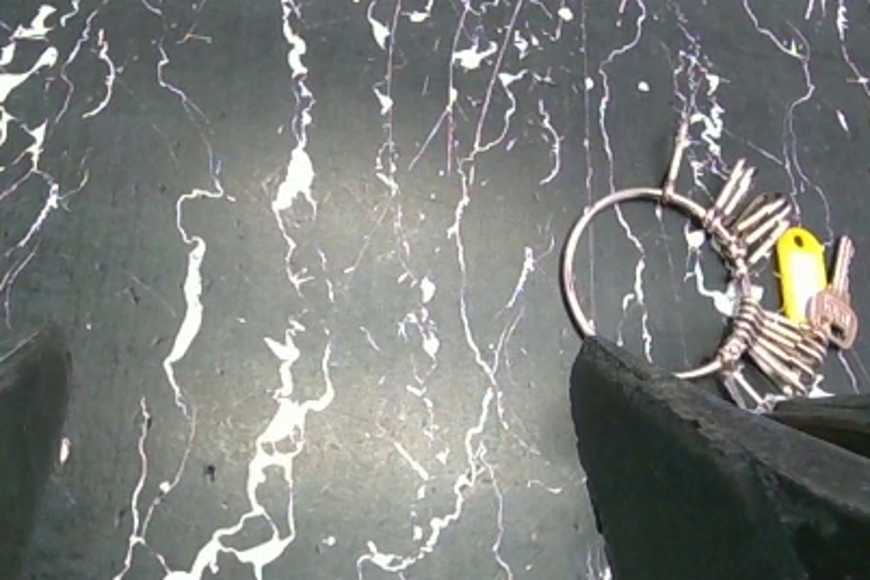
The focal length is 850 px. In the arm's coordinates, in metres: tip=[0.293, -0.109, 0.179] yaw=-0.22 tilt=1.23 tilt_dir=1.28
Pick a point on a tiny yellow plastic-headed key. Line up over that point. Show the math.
Tiny yellow plastic-headed key: pixel (801, 252)
Where the gripper would land: (234, 452)
Offset right in the image ≈ 0.242 m
Offset up in the image ≈ 0.090 m
Image right, in the arm's axes = (cos(yaw), sin(yaw)) = (cos(-0.22), sin(-0.22)) = (0.976, -0.218)
Image up, in the arm's axes = (-sin(yaw), cos(yaw)) = (0.218, 0.976)
Move = offset right × image right + offset up × image up = 0.242 × (0.976, -0.218) + 0.090 × (0.218, 0.976) = (0.256, 0.035) m
Target = tip + move = (0.293, -0.109) + (0.256, 0.035) = (0.549, -0.074) m
Distance to move = √(0.256² + 0.035²) = 0.258 m
Lined up to begin with (within 0.02 m)? 0.258 ≥ 0.02, so no
